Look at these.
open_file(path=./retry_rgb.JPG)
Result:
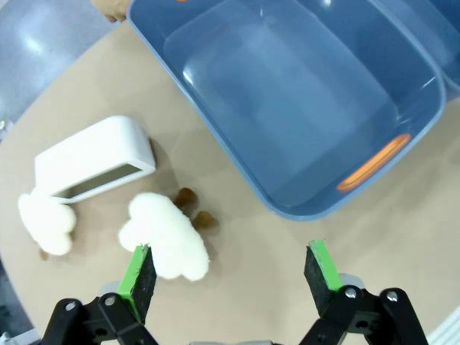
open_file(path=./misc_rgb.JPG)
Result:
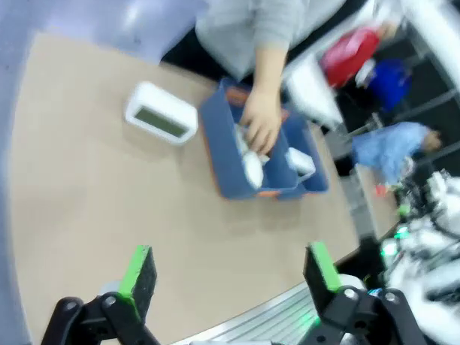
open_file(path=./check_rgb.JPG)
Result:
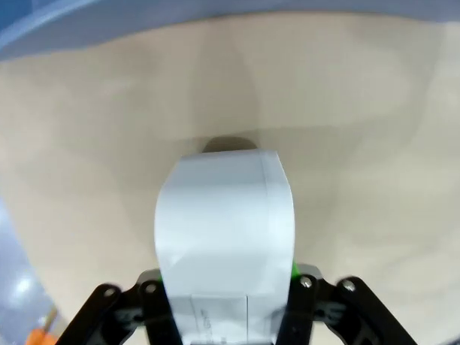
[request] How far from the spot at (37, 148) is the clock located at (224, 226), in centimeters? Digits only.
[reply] 14
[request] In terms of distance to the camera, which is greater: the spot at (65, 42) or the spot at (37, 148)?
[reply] spot at (37, 148)
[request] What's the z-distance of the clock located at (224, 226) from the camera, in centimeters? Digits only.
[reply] 8
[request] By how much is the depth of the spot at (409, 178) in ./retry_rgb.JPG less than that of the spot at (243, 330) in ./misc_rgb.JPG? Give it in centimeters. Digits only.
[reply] 22
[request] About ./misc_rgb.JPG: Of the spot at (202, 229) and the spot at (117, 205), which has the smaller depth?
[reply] spot at (117, 205)
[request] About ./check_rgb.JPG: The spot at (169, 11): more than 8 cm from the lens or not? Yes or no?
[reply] Yes
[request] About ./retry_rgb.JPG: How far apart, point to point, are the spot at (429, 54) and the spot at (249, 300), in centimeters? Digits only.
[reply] 39
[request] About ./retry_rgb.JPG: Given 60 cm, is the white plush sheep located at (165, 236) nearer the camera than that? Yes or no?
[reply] Yes
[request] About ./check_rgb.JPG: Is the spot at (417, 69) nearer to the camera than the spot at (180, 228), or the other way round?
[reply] spot at (180, 228)
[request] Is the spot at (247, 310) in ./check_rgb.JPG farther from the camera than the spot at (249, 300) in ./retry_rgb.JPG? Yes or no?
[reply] No
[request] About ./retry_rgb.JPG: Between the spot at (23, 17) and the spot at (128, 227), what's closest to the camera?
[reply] spot at (128, 227)
